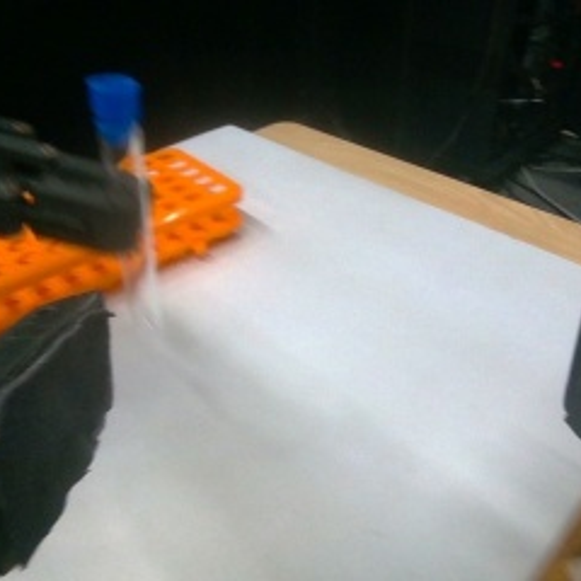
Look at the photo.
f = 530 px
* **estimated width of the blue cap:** 0.6 in
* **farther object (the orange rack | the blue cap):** The orange rack
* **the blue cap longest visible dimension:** 1.0 in
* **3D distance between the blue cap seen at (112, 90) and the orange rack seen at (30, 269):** 8.7 in
